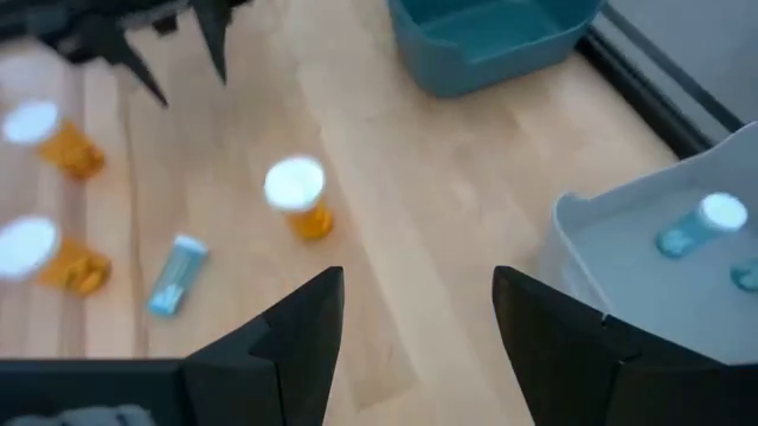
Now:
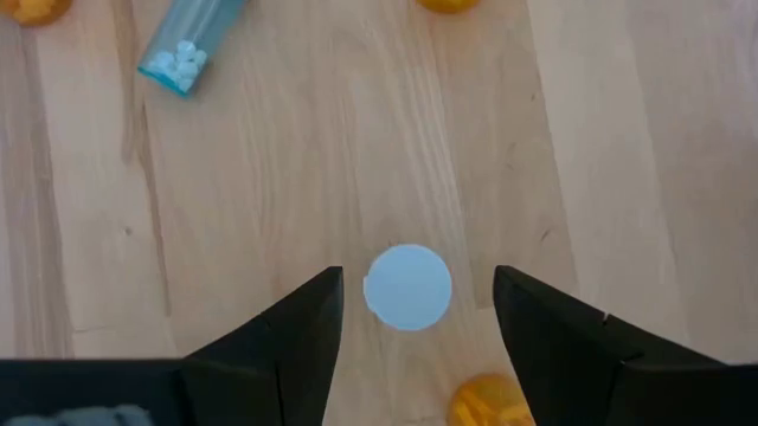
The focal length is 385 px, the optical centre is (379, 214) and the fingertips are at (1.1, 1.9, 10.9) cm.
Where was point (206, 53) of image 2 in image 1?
[183, 288]
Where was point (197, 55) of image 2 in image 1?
[178, 290]
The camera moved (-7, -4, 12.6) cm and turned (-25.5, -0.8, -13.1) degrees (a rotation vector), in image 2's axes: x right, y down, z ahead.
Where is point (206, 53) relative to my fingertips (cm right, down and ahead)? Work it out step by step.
In image 1: (183, 288)
Lens distortion: small, but the parallax is too slight for a reliable depth
Depth ≈ 17.3 cm
Right of the camera = (x - centre x) · depth / focal length = (206 - 379) · 17.3 / 385 = -7.8 cm
Down from the camera = (y - centre y) · depth / focal length = (53 - 214) · 17.3 / 385 = -7.2 cm
From the fingertips = (right, down, depth) - fingertips = (-7.8, -7.2, 17.3) - (1.1, 1.9, 10.9) = (-8.9, -9.1, 6.4) cm
Between the fingers? no
